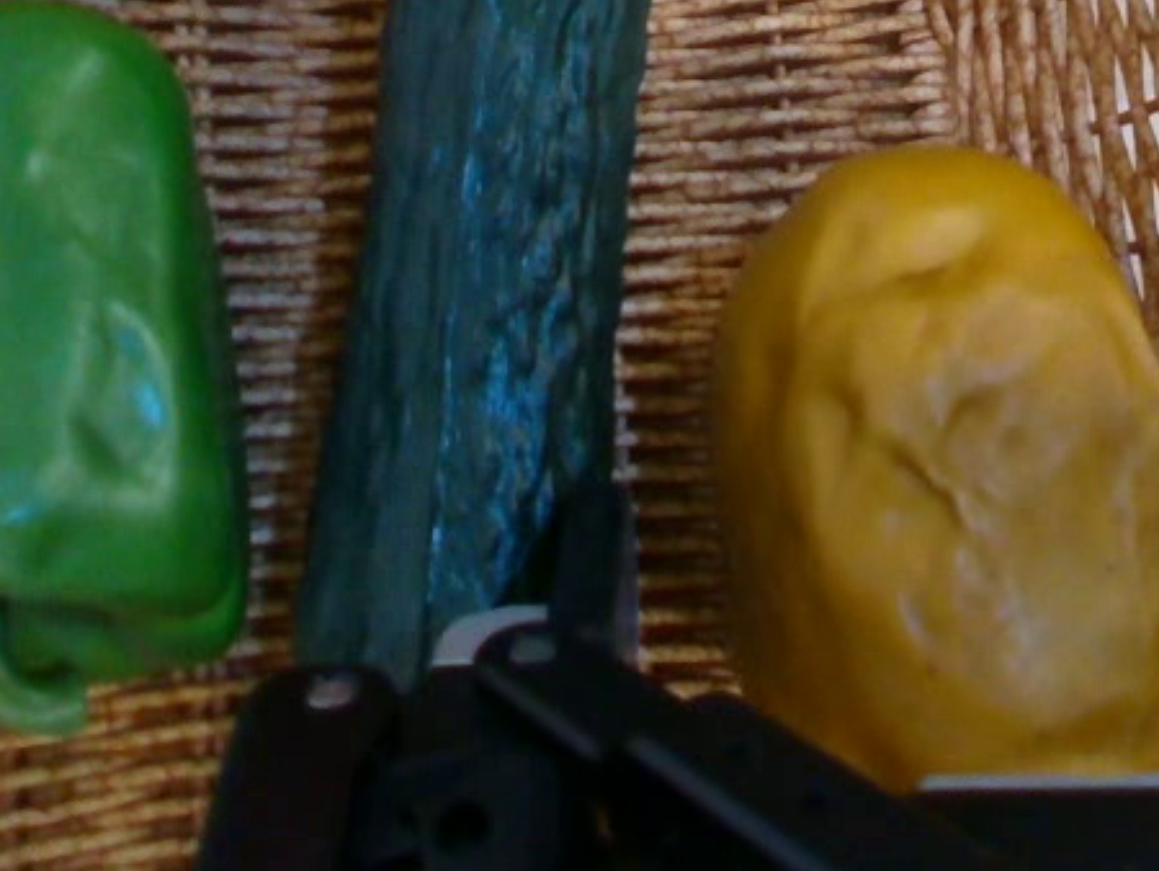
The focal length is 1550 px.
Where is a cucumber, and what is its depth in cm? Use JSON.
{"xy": [470, 413], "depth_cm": 18.7}
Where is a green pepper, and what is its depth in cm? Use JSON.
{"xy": [52, 542], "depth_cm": 16.6}
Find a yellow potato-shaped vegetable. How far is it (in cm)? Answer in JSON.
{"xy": [951, 452], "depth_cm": 18.1}
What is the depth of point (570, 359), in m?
0.191
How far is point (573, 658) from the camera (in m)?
0.125
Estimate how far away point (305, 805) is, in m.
0.107
